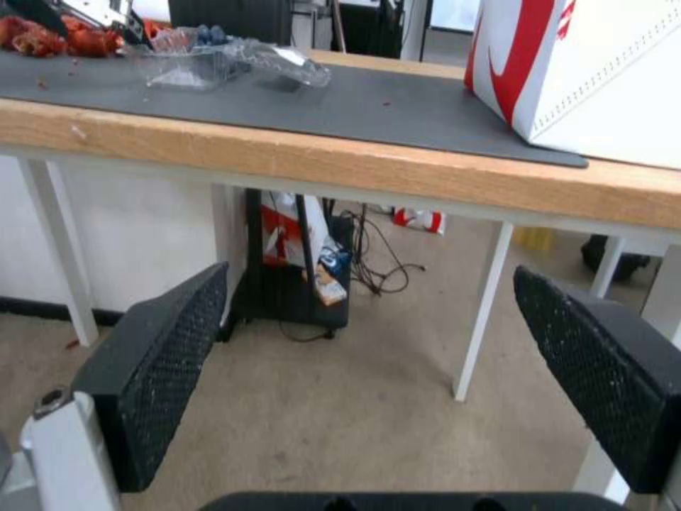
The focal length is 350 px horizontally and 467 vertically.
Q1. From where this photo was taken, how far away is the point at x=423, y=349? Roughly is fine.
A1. 1.3 metres

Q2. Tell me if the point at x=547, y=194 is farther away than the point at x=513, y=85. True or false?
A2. False

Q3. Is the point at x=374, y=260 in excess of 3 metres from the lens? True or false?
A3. False

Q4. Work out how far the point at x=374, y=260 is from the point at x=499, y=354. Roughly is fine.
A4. 0.6 metres

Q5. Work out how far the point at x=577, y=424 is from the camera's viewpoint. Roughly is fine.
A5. 1.1 metres

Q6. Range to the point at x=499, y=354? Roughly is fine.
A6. 1.3 metres

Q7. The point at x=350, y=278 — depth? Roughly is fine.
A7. 1.6 metres

